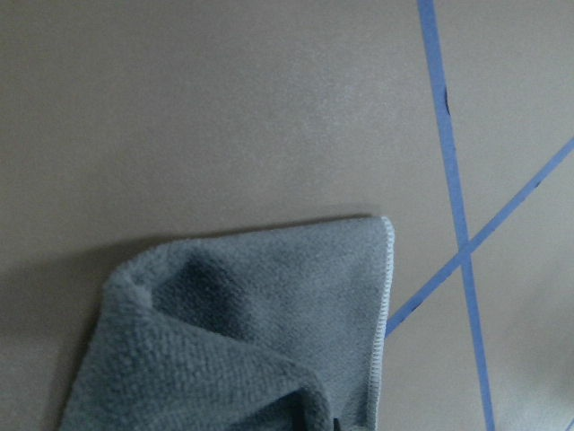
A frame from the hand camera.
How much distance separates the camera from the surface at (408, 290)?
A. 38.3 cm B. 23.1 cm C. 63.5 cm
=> B
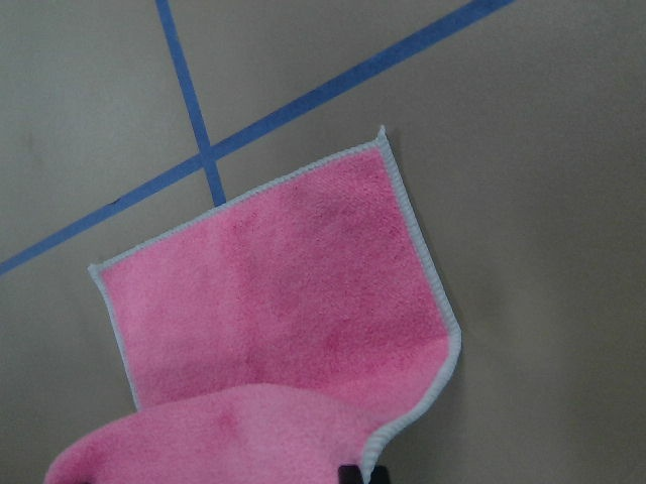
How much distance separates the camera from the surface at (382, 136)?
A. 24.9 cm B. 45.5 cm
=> A
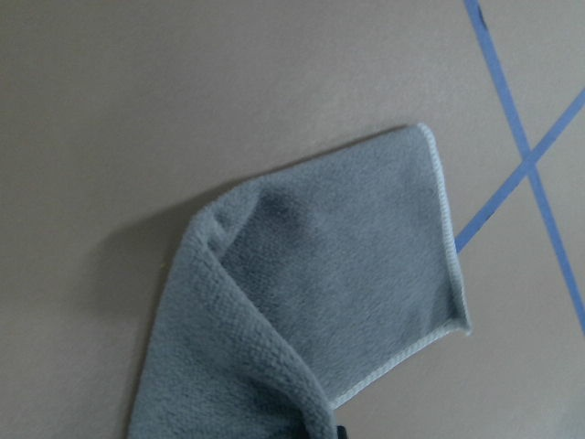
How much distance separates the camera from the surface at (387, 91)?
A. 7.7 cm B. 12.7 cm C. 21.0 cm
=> C
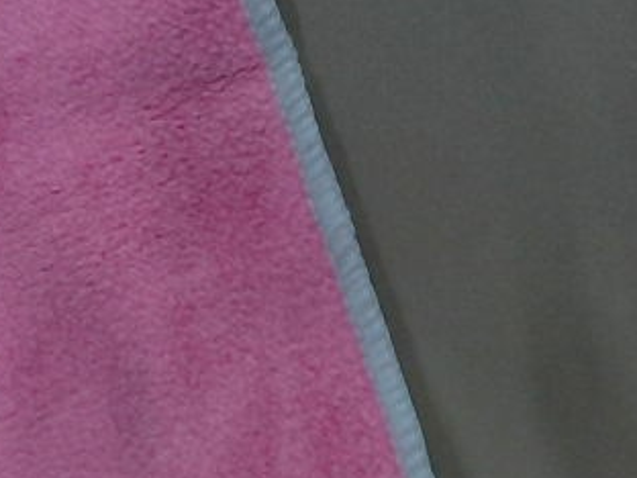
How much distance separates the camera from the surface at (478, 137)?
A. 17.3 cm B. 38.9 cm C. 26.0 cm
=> A
